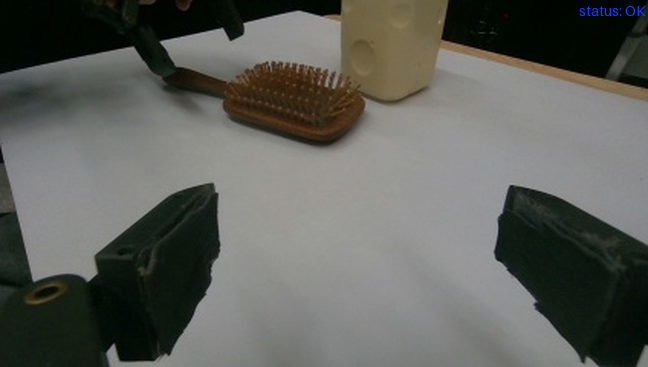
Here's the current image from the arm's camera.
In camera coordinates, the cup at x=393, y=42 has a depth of 29.4 cm.
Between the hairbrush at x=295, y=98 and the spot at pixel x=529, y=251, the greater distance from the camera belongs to the hairbrush at x=295, y=98.
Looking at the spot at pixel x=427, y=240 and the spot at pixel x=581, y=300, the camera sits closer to the spot at pixel x=581, y=300.
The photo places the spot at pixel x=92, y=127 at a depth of 31.4 cm.
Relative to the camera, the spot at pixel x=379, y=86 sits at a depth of 32.6 cm.
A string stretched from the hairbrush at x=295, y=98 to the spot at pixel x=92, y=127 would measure 20.0 cm.
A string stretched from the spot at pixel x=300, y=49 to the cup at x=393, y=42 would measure 21.0 cm.
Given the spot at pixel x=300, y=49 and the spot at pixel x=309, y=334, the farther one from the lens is the spot at pixel x=300, y=49.
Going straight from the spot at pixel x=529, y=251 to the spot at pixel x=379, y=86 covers 27.0 cm.
